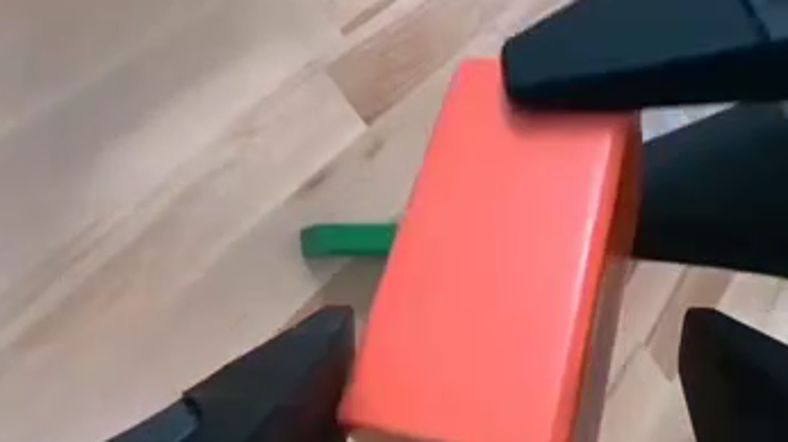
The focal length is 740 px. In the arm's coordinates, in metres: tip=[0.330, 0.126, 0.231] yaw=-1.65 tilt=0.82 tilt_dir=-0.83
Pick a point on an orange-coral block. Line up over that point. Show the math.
Orange-coral block: pixel (483, 301)
Where the gripper would land: (533, 345)
Offset right in the picture ≈ -0.014 m
Offset up in the picture ≈ 0.006 m
Picture right, in the arm's axes = (cos(yaw), sin(yaw)) = (cos(-1.65), sin(-1.65)) = (-0.079, -0.997)
Picture up, in the arm's axes = (-sin(yaw), cos(yaw)) = (0.997, -0.079)
Move = offset right * picture right + offset up * picture up = -0.014 * (-0.079, -0.997) + 0.006 * (0.997, -0.079) = (0.007, 0.013) m
Target = tip + move = (0.330, 0.126) + (0.007, 0.013) = (0.337, 0.139) m
Length of the move = sqrt(0.007^2 + 0.013^2) = 0.015 m
Lined up before moving (within 0.02 m)? 0.015 < 0.02, so yes
